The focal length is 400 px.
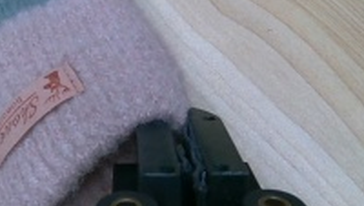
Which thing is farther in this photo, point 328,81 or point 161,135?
point 328,81

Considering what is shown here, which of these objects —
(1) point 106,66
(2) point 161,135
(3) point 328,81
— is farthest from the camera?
(3) point 328,81

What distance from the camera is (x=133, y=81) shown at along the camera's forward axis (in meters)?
0.11

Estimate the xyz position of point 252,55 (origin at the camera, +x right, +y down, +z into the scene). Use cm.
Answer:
(3.0, -2.1, 17.8)

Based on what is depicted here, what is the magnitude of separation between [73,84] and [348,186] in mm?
117

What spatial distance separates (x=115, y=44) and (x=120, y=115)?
0.095 ft

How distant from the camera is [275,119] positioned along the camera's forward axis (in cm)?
16.9

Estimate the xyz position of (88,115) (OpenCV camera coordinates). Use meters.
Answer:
(-0.025, 0.003, 0.103)

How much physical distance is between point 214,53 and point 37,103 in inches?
3.50

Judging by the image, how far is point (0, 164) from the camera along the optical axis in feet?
0.34

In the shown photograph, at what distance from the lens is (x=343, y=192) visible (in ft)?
0.53

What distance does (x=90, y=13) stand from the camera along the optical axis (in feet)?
0.44

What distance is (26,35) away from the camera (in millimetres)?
136

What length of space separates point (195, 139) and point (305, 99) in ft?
0.31

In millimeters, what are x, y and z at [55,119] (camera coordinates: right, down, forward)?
(-34, 4, 104)

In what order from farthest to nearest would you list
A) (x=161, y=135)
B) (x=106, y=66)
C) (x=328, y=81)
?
(x=328, y=81) → (x=106, y=66) → (x=161, y=135)

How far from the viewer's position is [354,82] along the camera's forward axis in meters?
0.18

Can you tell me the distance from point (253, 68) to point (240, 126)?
27mm

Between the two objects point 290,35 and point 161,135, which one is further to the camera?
point 290,35

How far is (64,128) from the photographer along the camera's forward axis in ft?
0.33

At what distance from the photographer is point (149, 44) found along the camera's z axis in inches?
5.14

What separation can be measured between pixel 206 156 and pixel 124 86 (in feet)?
0.12
